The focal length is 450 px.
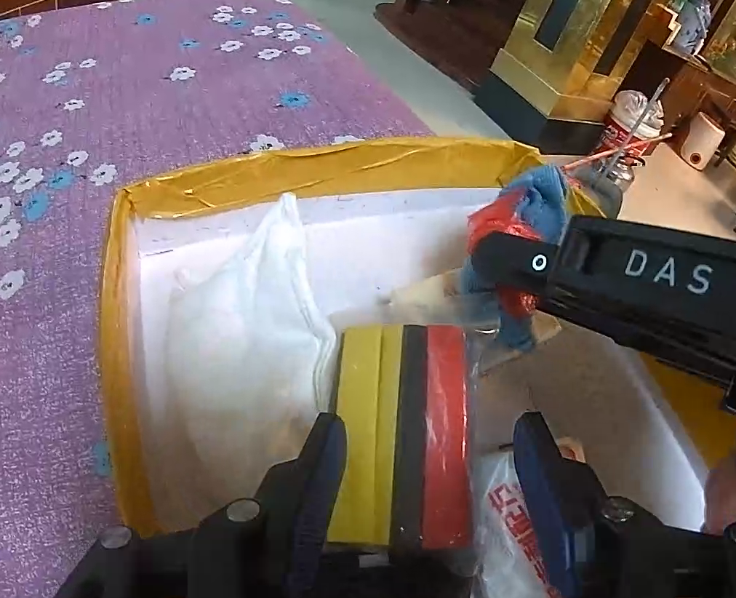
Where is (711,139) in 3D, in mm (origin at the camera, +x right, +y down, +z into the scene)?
(2470, -1214, 2411)

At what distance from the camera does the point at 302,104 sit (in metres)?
0.315

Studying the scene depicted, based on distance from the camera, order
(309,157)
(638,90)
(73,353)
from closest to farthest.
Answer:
(73,353), (309,157), (638,90)

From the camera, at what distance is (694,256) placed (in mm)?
73

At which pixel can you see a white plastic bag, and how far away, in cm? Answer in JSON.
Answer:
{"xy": [244, 327], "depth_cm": 15.4}

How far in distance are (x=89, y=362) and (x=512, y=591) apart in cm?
18.7

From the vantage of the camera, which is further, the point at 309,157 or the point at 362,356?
the point at 309,157

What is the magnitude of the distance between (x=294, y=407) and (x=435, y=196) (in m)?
0.152

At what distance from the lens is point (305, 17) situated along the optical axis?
44.6cm

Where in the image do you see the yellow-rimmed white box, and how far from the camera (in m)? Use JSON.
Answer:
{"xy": [316, 166], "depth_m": 0.209}

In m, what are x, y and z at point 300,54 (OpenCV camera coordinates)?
(-0.069, -0.225, 0.369)

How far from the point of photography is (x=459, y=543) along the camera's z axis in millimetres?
112

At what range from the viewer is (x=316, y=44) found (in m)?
0.390

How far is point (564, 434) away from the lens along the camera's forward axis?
0.176 meters

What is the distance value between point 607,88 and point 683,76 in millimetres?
617

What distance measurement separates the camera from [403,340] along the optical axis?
0.152 m

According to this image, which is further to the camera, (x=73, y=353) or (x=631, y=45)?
(x=631, y=45)

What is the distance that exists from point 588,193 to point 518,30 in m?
0.845

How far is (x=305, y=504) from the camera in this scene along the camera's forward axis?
0.082 metres
